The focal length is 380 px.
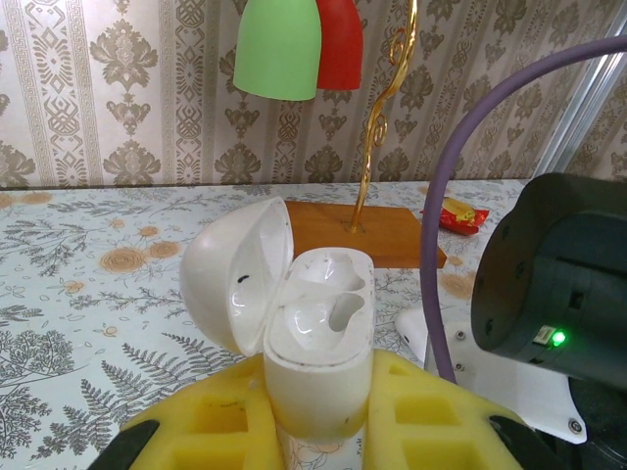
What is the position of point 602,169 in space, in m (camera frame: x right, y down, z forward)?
(0.587, -0.135, 0.777)

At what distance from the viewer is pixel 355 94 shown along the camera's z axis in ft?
1.902

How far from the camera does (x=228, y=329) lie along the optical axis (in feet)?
0.214

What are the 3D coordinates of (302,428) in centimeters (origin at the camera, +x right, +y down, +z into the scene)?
(-0.3, 3.4, 6.8)

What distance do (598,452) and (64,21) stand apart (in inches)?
22.11

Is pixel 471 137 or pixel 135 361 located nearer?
pixel 135 361

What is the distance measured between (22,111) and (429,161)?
61.7 cm

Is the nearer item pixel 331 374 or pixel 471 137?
pixel 331 374

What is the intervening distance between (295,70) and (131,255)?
24.4 cm

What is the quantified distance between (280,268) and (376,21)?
0.544m

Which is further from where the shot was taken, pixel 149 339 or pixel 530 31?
pixel 530 31

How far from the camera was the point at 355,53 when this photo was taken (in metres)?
0.445

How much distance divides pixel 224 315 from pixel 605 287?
0.120 meters

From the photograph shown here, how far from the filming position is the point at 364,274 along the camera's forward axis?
87mm

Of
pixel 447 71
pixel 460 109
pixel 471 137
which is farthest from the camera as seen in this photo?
pixel 471 137

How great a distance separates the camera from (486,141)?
0.754 m

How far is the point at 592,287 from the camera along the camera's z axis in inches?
4.71

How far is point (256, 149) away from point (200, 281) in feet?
1.702

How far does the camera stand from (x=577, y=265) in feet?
0.398

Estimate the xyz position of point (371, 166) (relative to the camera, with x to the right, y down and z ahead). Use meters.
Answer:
(0.096, -0.120, 0.668)

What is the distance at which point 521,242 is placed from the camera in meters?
0.136

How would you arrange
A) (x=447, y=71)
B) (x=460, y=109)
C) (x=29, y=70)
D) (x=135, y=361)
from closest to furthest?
1. (x=135, y=361)
2. (x=29, y=70)
3. (x=447, y=71)
4. (x=460, y=109)

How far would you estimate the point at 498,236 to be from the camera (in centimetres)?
16.2
